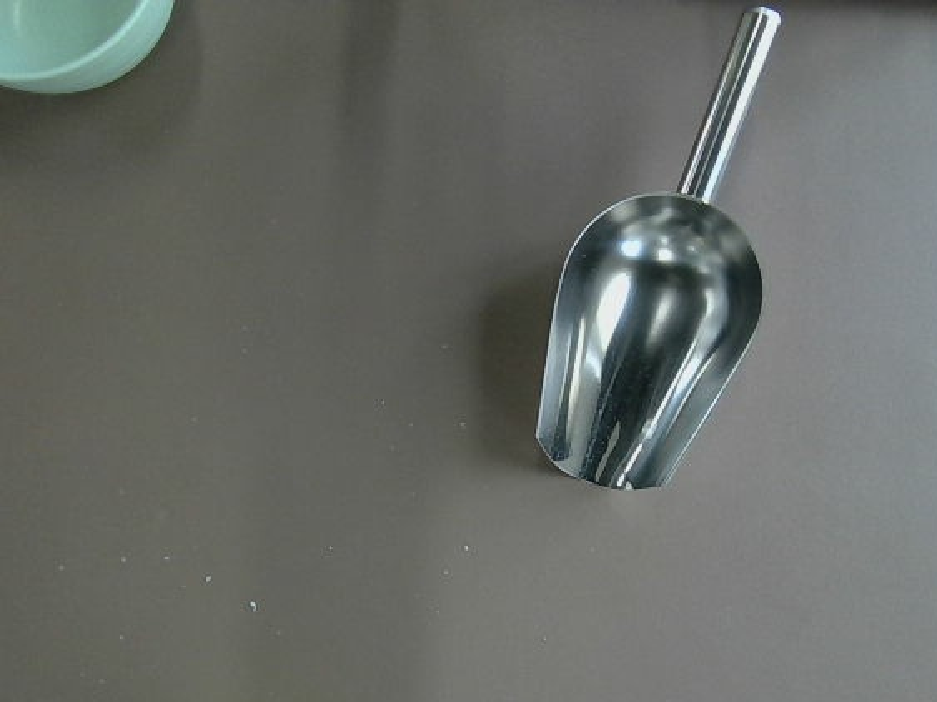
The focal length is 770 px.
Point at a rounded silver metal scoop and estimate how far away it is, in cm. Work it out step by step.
Pixel: (649, 341)
Opposite edges: (590, 223), (758, 265)
Size in pixels = sqrt((758 - 590)^2 + (265 - 223)^2) = 173 px
Real size ≈ 8.1 cm
Distance from the camera = focal length * real size / size in pixels = 770 * 8.1 / 173 = 36.1 cm
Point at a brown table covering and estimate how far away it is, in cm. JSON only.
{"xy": [252, 418], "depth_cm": 40.0}
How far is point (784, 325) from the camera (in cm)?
40.1
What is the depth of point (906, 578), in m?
0.392
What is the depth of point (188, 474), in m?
0.398
